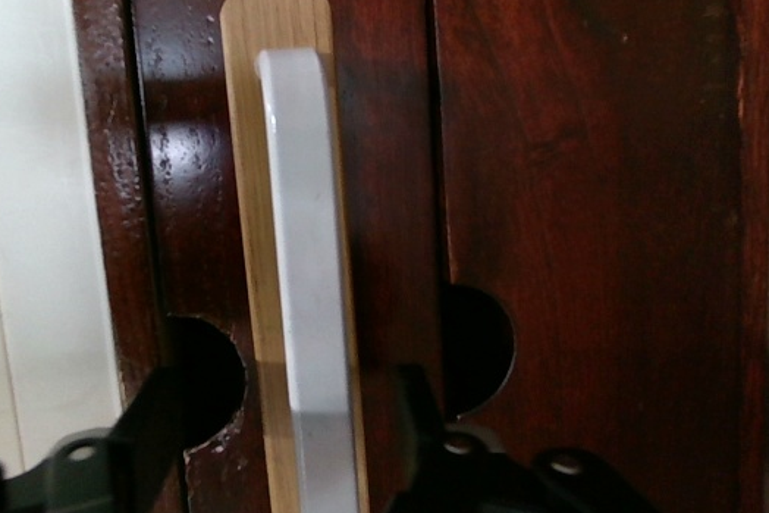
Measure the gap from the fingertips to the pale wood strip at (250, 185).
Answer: 0.052 metres
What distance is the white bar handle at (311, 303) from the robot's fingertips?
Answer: 0.042 metres
